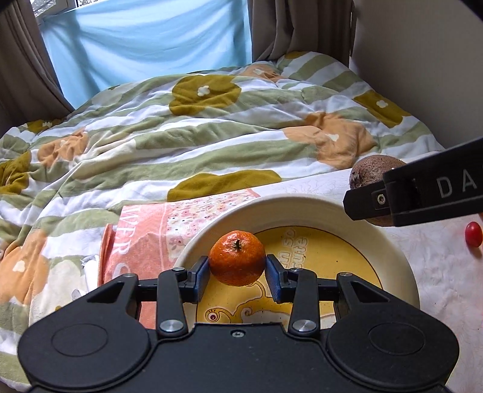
Of the two, the flowered quilt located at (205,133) and the tiny mandarin located at (237,261), the one nearest the camera is the tiny mandarin.
A grasp on the tiny mandarin located at (237,261) requires a jaw opening of about 0.036 m.
The distance separating the tiny mandarin located at (237,261) and the flowered quilt located at (205,133) is roughly 0.553 m.
